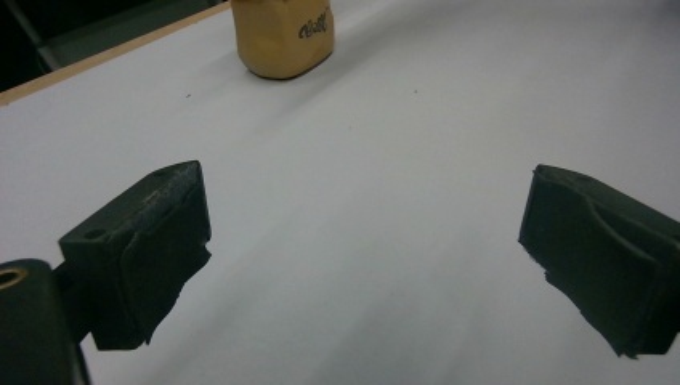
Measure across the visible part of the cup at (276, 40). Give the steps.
Real size ≈ 8.0 cm
Opposite edges: (236, 40), (334, 40)
Size in the image = 334 - 236 = 98 px
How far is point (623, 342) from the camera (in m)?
0.065
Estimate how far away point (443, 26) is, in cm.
33.1
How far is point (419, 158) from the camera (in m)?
0.202
